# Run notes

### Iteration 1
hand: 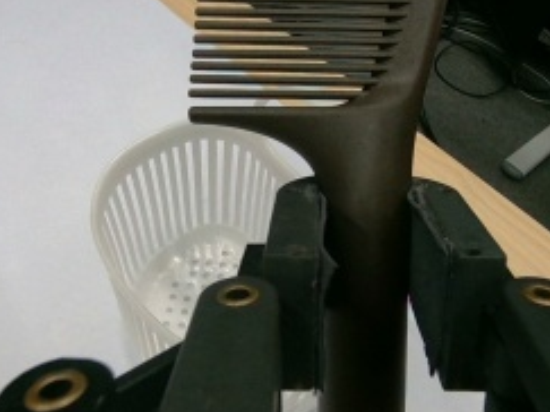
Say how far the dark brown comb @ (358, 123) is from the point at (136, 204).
0.187 metres
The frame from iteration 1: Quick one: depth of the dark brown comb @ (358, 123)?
0.079 metres
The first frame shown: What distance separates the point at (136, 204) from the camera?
0.248 metres

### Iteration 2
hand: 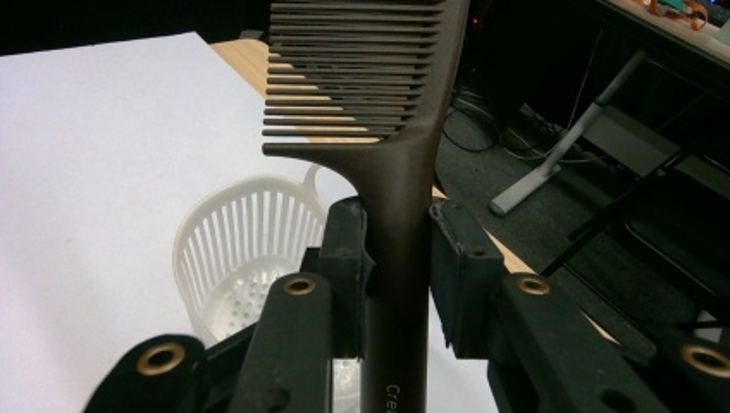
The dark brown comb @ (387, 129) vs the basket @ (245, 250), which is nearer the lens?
The dark brown comb

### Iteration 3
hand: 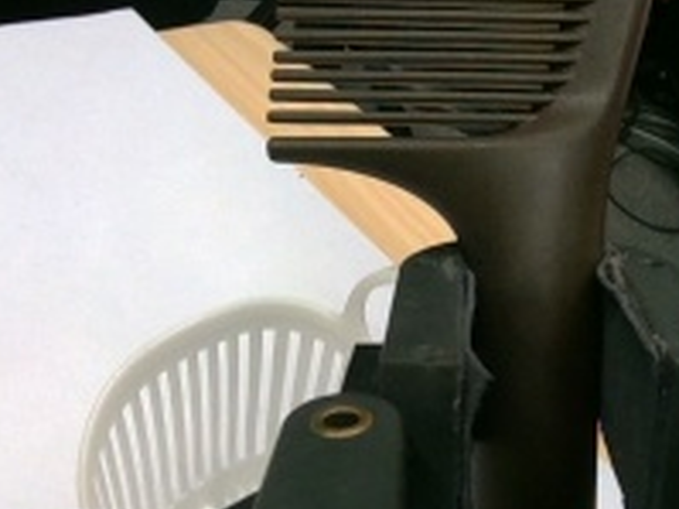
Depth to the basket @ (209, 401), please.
0.247 metres
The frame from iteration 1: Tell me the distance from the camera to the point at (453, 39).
1.733 metres

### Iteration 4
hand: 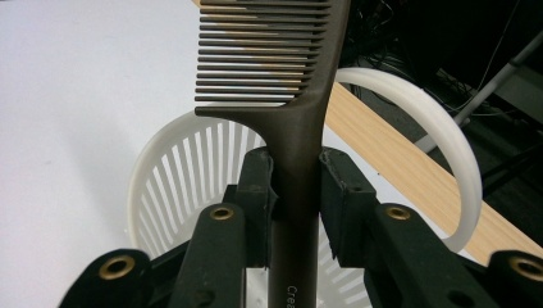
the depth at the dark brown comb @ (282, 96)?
0.083 metres
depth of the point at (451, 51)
1.227 metres
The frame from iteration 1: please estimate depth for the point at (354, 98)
0.081 metres
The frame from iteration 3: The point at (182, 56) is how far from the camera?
0.543 metres

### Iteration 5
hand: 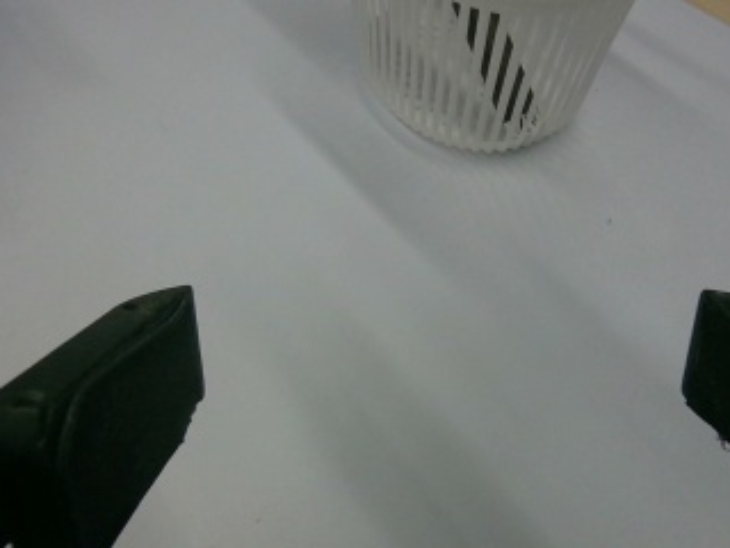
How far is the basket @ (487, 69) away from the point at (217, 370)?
0.166 metres
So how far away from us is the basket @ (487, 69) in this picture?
0.202 metres
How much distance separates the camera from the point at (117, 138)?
0.267 metres
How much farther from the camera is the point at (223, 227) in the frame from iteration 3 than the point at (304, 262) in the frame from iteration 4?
0.314 metres
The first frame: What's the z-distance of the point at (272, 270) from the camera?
0.072 metres
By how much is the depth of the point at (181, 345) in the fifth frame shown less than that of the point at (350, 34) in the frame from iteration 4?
1.594 metres
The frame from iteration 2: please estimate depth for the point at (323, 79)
0.085 metres
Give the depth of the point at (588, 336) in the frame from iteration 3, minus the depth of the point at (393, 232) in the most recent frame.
-0.146 metres
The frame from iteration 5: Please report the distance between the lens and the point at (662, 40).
0.277 metres
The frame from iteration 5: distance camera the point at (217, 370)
0.205 metres
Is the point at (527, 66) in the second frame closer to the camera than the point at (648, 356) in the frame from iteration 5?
No
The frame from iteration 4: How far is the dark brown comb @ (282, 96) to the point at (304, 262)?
0.051 metres
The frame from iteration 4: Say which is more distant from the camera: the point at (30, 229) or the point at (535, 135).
The point at (535, 135)
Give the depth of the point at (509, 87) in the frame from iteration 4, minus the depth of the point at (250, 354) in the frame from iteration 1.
1.119 metres
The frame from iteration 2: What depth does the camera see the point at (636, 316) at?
1.240 metres
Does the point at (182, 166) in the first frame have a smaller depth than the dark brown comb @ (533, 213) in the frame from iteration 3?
No
